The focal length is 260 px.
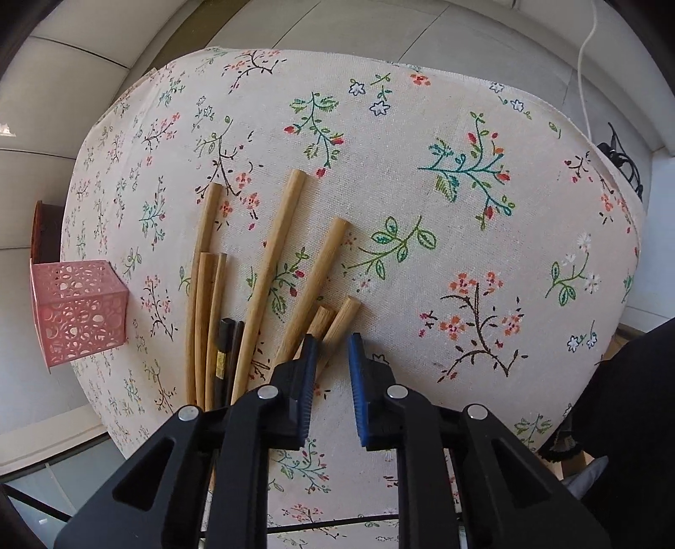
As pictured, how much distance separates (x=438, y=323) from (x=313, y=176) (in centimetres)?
9.4

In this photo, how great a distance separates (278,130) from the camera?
0.128m

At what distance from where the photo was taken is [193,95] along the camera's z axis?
15.0 cm

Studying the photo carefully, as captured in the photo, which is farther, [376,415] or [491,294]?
[491,294]

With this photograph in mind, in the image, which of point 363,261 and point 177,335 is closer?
point 363,261

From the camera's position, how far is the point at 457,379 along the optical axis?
0.359ft

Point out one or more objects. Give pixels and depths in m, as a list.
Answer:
- floral tablecloth [422, 169]: 0.107 m

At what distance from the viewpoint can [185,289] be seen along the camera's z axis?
0.159 metres

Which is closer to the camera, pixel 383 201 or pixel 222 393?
pixel 383 201

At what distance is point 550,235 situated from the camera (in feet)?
0.294

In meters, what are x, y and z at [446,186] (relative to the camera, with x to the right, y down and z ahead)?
(0.051, -0.042, 0.105)

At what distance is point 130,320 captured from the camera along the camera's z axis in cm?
19.2

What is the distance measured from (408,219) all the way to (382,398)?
77 mm

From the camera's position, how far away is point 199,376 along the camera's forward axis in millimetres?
154

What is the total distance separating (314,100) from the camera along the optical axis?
12.0 cm

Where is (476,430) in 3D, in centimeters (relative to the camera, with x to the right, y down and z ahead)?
(4.0, 4.3, 5.6)

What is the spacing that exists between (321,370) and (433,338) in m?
0.058

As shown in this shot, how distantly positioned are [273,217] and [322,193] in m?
0.029
